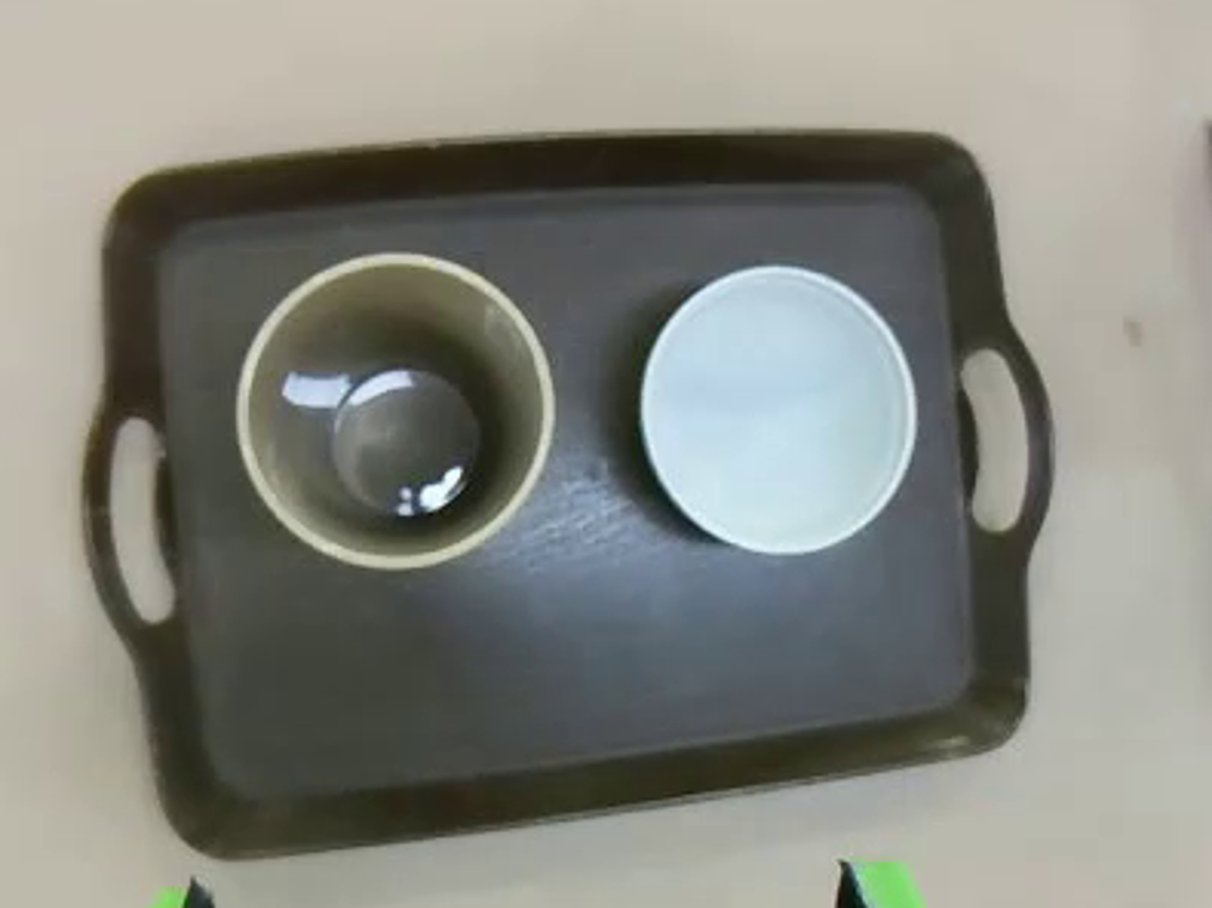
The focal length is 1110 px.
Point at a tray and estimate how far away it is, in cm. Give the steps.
Pixel: (609, 657)
Edges: (527, 140), (606, 807)
Size in pixels = sqrt((606 - 527)^2 + (807 - 140)^2) = 672 px
Physical size: about 28.6 cm
Distance from the camera = focal length * physical size / size in pixels = 1110 * 28.6 / 672 = 47.2 cm
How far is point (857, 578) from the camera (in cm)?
50.0
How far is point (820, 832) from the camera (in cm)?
51.2
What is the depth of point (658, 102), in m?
0.471
